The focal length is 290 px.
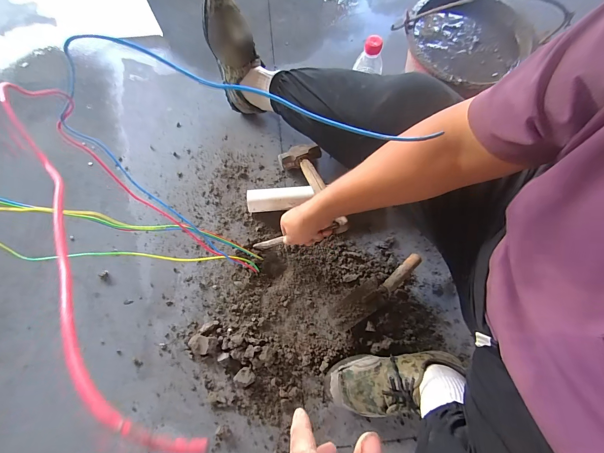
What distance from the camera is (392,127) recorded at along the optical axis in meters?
0.48

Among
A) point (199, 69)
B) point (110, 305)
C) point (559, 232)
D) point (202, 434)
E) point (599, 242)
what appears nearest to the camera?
point (599, 242)

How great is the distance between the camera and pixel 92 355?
59.7 centimetres

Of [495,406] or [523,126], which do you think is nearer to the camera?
[523,126]

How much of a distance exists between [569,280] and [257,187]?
59.3cm

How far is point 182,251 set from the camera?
661 millimetres

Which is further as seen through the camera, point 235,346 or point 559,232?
point 235,346

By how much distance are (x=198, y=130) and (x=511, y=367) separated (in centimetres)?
75.7

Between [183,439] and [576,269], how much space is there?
671mm

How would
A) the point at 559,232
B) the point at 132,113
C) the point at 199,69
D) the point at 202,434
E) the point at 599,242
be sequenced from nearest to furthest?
1. the point at 599,242
2. the point at 559,232
3. the point at 202,434
4. the point at 132,113
5. the point at 199,69

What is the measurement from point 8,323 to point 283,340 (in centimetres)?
57.6

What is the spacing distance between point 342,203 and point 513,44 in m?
0.61

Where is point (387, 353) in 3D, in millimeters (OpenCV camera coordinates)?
(173, 258, 589)

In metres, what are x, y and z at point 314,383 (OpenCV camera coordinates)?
(0.024, 0.317, 0.586)

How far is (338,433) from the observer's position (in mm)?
570

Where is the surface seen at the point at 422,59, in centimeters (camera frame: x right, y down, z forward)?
(26.4, -36.5, 63.2)

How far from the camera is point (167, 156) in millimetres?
723

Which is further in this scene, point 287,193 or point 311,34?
point 311,34

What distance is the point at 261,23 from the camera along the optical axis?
0.87 m

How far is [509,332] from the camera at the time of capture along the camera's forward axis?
0.898ft

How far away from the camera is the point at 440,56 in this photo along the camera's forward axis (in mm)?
651

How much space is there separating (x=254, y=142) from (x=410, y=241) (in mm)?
452

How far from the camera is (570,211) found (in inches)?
8.63
